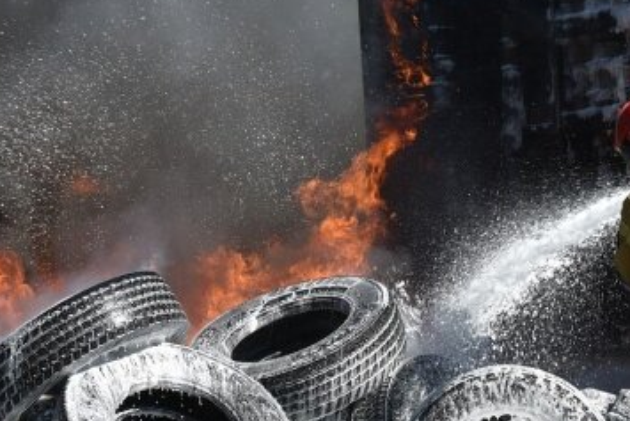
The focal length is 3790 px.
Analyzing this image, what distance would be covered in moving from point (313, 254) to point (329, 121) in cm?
199

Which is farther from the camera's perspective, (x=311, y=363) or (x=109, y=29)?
(x=109, y=29)

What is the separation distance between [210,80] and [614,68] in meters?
9.81

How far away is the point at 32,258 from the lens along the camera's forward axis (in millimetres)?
32490

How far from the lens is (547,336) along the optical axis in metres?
23.3

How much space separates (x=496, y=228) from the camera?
26.4 m

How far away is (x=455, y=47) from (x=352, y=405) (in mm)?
7550

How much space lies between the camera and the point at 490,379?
689 inches

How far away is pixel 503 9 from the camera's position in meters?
26.2

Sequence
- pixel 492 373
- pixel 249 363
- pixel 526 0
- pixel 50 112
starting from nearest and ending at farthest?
pixel 492 373, pixel 249 363, pixel 526 0, pixel 50 112

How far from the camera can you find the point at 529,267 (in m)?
23.8

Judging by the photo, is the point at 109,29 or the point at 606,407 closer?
the point at 606,407

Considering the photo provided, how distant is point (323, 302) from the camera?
21501 mm

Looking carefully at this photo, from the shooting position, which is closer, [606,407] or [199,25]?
[606,407]

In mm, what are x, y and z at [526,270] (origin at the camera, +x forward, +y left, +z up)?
(23767, -1324, -378)

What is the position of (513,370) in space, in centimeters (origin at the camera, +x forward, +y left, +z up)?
(1762, -92, -74)

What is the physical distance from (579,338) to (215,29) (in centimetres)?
1035

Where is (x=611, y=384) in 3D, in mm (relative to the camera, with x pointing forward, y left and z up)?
(23187, -1816, -1065)

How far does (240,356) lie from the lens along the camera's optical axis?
72.0 ft

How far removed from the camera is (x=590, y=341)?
2334 cm

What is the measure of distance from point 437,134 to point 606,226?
13.4 ft

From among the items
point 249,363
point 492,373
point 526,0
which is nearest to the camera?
point 492,373

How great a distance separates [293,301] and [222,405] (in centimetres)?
287
